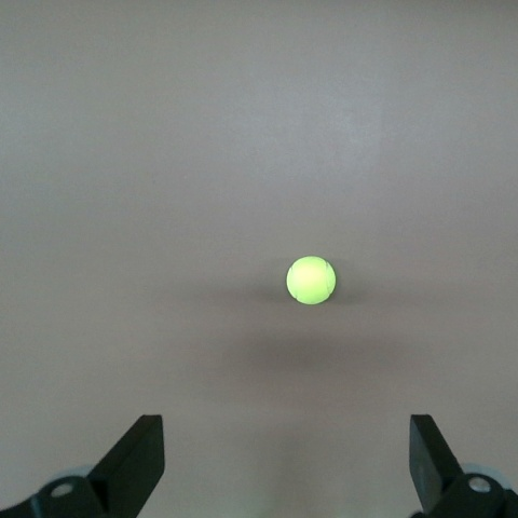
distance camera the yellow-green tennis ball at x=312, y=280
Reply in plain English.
Estimated at 54.5 centimetres.
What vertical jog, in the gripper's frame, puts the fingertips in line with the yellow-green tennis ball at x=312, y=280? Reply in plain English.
Go 0.7 centimetres up.
